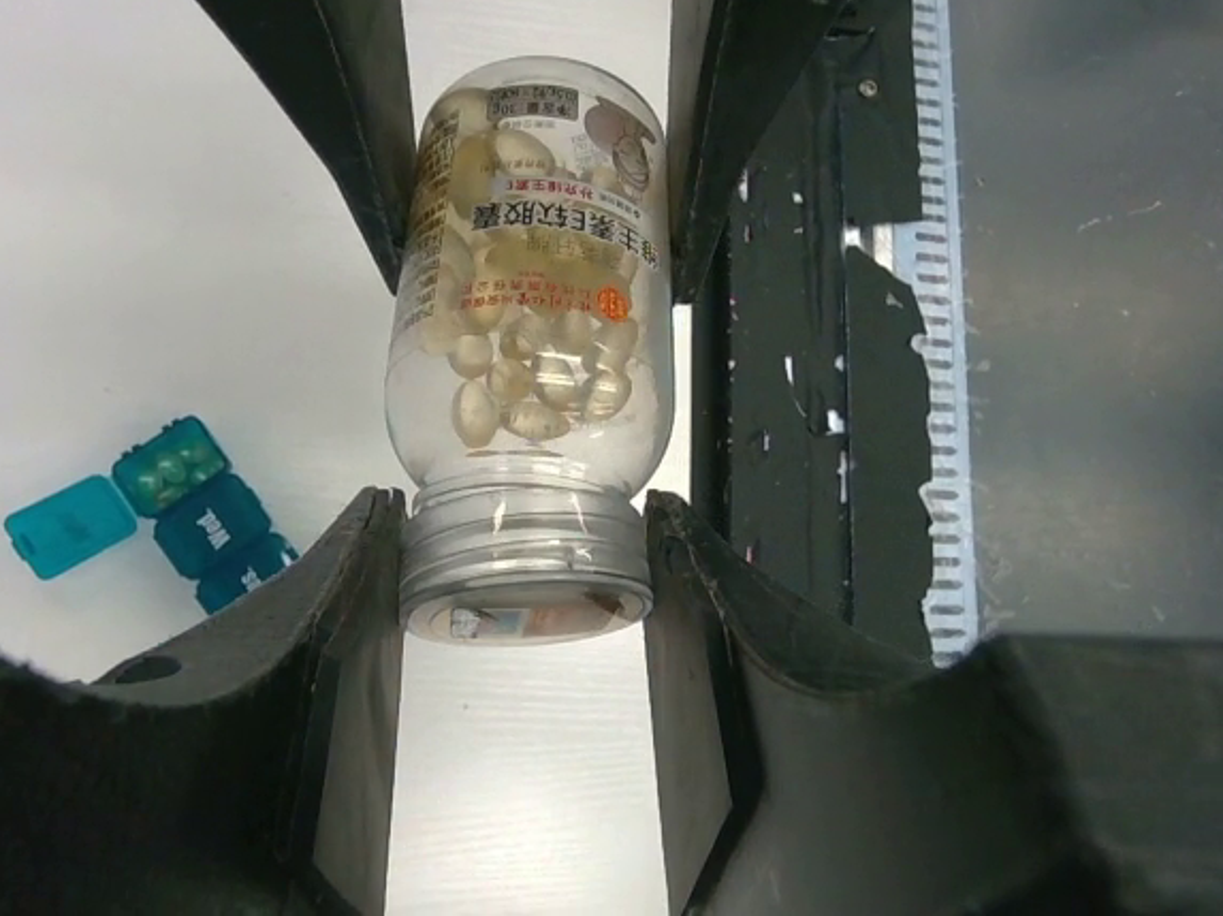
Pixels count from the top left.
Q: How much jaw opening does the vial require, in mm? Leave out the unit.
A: 47
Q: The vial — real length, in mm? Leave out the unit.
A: 103
